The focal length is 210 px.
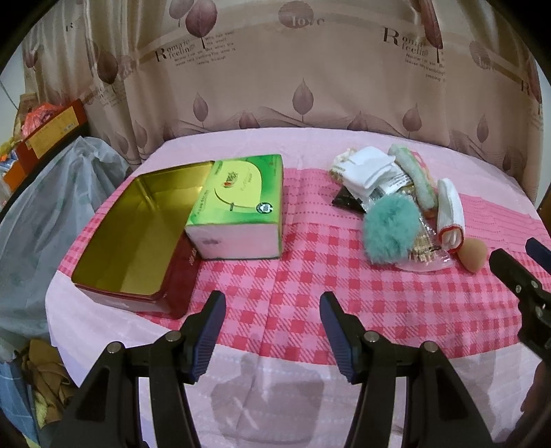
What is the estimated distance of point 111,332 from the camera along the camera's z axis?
0.596ft

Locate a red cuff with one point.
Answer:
[457, 248]

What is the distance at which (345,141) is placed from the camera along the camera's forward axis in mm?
411

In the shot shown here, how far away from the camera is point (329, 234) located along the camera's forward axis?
0.803 feet

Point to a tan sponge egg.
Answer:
(474,256)

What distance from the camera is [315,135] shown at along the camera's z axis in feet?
1.448

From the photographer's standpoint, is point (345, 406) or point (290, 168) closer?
point (345, 406)

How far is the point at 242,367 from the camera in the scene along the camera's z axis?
0.158m

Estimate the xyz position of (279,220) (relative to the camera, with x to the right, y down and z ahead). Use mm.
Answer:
(7, -14, 200)

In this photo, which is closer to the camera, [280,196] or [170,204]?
[280,196]

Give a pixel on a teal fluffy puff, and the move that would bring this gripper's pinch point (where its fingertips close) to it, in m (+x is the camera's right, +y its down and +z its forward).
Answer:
(391,233), offset (0.124, -0.037, 0.063)

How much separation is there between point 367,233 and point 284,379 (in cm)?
17.0

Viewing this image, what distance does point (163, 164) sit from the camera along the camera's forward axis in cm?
44.4

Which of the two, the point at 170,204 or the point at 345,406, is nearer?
the point at 345,406

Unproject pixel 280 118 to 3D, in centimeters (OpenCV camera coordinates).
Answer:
(2.2, -30.3, 48.7)

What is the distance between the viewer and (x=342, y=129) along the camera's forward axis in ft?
1.530

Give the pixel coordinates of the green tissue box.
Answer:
[239,207]

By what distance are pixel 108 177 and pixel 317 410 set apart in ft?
3.391

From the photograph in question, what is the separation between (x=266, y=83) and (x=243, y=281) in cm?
46.8

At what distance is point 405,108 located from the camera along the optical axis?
0.367 metres

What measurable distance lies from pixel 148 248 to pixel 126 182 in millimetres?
282
